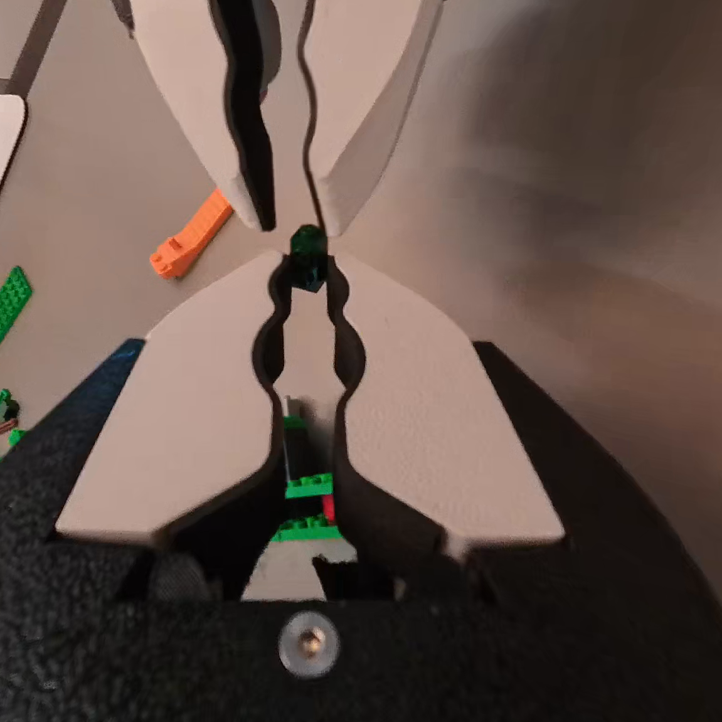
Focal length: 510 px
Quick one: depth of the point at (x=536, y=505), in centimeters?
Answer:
Somewhere near 7.3 centimeters.
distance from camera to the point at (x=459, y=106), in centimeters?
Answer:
It's about 19.8 centimeters away.
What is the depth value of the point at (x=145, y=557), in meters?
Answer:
Roughly 0.063 meters from the viewpoint.
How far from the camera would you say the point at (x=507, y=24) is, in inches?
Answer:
7.6 inches.
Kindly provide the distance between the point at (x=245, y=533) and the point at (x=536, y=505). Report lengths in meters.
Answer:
It's about 0.040 meters.
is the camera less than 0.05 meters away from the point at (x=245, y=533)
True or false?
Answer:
False
